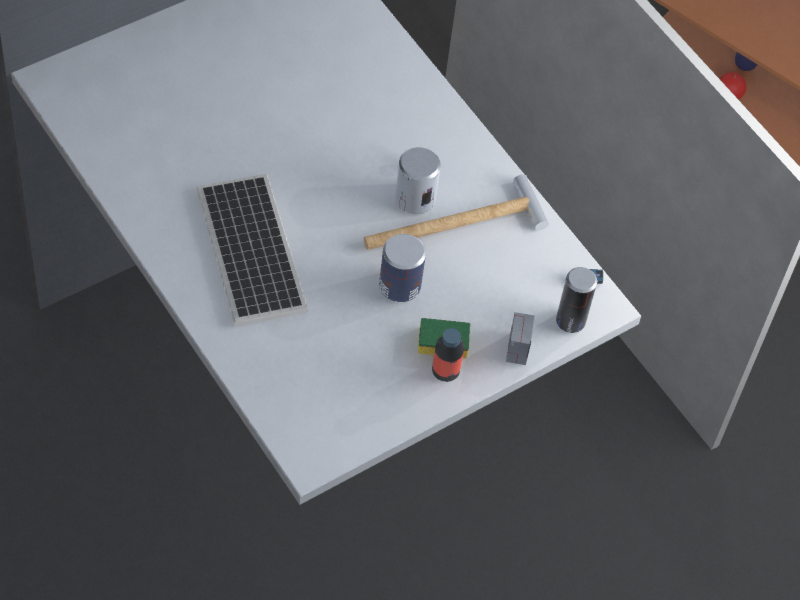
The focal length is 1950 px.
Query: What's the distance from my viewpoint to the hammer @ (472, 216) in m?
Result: About 3.50 m
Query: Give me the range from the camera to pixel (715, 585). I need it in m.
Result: About 4.04 m
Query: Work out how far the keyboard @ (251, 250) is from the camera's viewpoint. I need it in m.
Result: About 3.43 m
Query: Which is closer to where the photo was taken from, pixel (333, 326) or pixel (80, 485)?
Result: Pixel (333, 326)
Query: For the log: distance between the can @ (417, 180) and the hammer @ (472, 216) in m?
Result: About 0.13 m
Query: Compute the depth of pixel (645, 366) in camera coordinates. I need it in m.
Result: About 4.31 m
